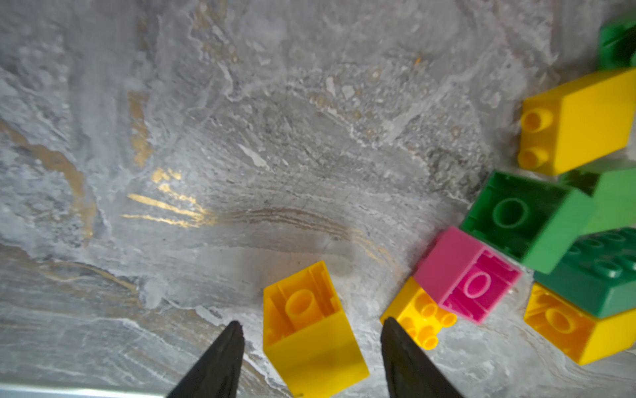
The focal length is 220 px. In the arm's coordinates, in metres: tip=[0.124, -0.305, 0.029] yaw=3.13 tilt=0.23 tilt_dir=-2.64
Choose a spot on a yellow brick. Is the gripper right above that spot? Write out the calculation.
Yellow brick: pixel (312, 350)
Where the gripper would land: (309, 334)
Offset right in the picture ≈ -0.001 m
Offset up in the picture ≈ 0.006 m (measured parallel to the ground, though from here the point appears below the landing spot)
Picture right, in the arm's axes = (cos(yaw), sin(yaw)) = (cos(3.13), sin(3.13)) = (-1.000, 0.012)
Picture up, in the arm's axes = (-sin(yaw), cos(yaw)) = (-0.012, -1.000)
Move = offset right * picture right + offset up * picture up = -0.001 * (-1.000, 0.012) + 0.006 * (-0.012, -1.000) = (0.001, -0.006) m
New position = tip + move = (0.124, -0.305) + (0.001, -0.006) = (0.125, -0.311) m
Length of the move = sqrt(0.001^2 + (-0.006)^2) = 0.006 m
Lined up (within 0.02 m)? 0.006 < 0.02, so yes
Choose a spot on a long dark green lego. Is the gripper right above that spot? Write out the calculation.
Long dark green lego: pixel (528, 216)
Where the gripper would land: (309, 334)
Offset right in the picture ≈ 0.093 m
Offset up in the picture ≈ 0.045 m
Picture right, in the arm's axes = (cos(yaw), sin(yaw)) = (cos(3.13), sin(3.13)) = (-1.000, 0.012)
Picture up, in the arm's axes = (-sin(yaw), cos(yaw)) = (-0.012, -1.000)
Move = offset right * picture right + offset up * picture up = 0.093 * (-1.000, 0.012) + 0.045 * (-0.012, -1.000) = (-0.094, -0.044) m
New position = tip + move = (0.124, -0.305) + (-0.094, -0.044) = (0.030, -0.349) m
Length of the move = sqrt((-0.094)^2 + (-0.044)^2) = 0.104 m
Lined up (within 0.02 m)? 0.104 >= 0.02, so no
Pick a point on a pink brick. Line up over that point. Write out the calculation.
Pink brick: pixel (464, 275)
Where the gripper would land: (309, 334)
Offset right in the picture ≈ 0.073 m
Offset up in the picture ≈ 0.017 m
Picture right, in the arm's axes = (cos(yaw), sin(yaw)) = (cos(3.13), sin(3.13)) = (-1.000, 0.012)
Picture up, in the arm's axes = (-sin(yaw), cos(yaw)) = (-0.012, -1.000)
Move = offset right * picture right + offset up * picture up = 0.073 * (-1.000, 0.012) + 0.017 * (-0.012, -1.000) = (-0.073, -0.016) m
New position = tip + move = (0.124, -0.305) + (-0.073, -0.016) = (0.051, -0.321) m
Length of the move = sqrt((-0.073)^2 + (-0.016)^2) = 0.075 m
Lined up before moving (within 0.02 m)? 0.075 >= 0.02, so no
